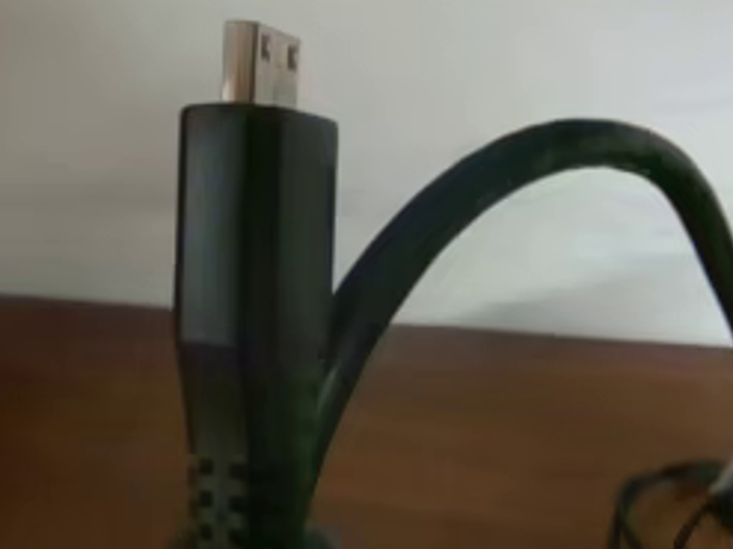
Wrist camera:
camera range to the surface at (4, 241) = 83.0 cm
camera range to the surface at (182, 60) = 61.2 cm
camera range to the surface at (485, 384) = 70.7 cm
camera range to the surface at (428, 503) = 65.3 cm
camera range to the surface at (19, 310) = 87.7 cm
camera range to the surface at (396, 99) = 59.2 cm
